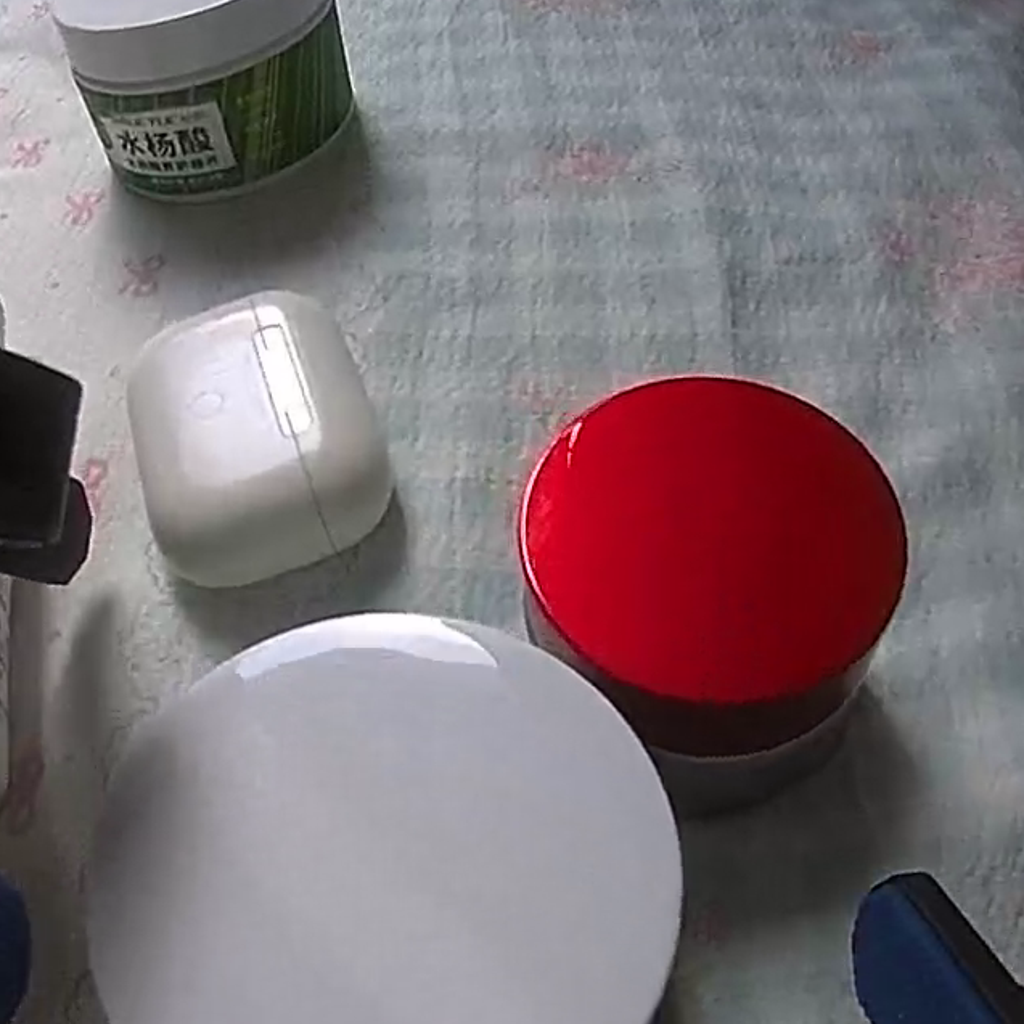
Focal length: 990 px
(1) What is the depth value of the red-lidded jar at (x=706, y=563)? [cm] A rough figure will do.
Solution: 12
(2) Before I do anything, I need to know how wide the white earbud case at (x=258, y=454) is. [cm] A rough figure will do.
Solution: 4
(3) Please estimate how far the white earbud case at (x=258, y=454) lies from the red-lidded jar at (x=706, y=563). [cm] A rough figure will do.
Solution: 8
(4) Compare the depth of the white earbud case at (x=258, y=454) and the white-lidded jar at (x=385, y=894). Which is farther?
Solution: white earbud case
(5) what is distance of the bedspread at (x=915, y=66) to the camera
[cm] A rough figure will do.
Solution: 23
